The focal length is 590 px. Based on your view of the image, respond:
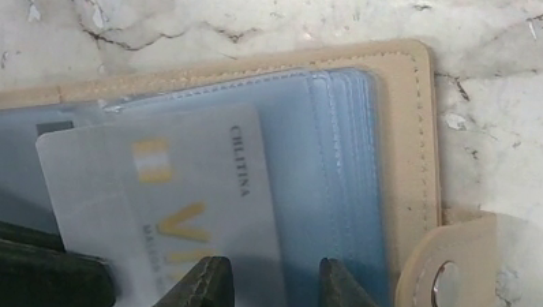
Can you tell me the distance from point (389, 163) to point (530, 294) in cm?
4.6

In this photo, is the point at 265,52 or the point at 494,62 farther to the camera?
the point at 265,52

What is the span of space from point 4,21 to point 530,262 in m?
0.16

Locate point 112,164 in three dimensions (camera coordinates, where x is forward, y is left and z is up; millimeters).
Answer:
(150, 40, -3)

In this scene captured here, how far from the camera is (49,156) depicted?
15.1cm

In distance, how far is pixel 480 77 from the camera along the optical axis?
0.445 ft

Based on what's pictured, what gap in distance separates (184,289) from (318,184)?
45mm

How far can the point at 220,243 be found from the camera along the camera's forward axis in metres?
0.15

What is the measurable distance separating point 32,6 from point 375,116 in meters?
0.11

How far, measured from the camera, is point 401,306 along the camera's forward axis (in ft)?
0.41

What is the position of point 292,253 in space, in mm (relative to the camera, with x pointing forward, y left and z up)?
(150, -5, -26)

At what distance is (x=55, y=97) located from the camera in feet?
0.58

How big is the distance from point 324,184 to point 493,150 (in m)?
0.04

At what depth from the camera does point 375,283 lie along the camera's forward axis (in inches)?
5.74

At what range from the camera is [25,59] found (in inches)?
7.25

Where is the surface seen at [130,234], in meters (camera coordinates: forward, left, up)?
(0.153, 0.036, -0.021)

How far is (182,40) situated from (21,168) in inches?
2.49

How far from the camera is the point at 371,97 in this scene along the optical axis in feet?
0.46

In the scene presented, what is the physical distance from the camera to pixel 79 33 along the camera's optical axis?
0.17 m

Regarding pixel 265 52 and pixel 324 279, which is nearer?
pixel 324 279
